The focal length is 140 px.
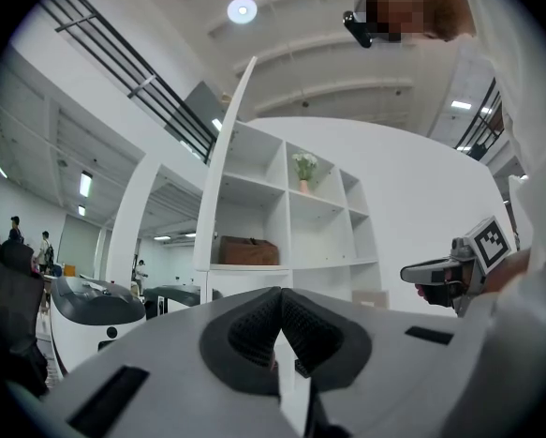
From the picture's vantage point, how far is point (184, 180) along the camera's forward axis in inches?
68.27

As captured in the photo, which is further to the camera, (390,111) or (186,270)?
(186,270)

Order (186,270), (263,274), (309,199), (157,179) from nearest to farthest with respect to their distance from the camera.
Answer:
(263,274), (309,199), (157,179), (186,270)

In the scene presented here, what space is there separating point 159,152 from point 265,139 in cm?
152.1

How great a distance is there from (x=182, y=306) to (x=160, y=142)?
1.79 meters

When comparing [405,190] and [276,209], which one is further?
[405,190]

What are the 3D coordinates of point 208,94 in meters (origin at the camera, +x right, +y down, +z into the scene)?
(-1.568, -2.963, 2.550)

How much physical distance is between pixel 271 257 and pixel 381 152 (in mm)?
1481

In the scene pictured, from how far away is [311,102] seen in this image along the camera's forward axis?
12.116 ft

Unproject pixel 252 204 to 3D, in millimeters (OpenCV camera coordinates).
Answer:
(-103, -70, 697)

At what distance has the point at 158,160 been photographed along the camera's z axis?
1.34 m

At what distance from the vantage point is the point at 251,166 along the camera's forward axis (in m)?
0.81

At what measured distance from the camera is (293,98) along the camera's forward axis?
147.22 inches

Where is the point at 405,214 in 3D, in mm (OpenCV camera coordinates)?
(996, -34, 816)

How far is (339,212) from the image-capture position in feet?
2.57

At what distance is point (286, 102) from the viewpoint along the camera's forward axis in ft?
12.70

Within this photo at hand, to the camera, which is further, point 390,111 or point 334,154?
point 390,111

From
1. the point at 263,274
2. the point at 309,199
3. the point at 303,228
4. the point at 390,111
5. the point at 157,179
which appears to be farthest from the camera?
the point at 390,111

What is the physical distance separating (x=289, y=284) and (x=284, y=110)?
5.22m

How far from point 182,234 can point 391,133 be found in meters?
5.73

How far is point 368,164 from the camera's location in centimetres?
109.7

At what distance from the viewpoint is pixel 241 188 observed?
570 millimetres

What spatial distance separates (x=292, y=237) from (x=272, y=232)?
0.777 ft
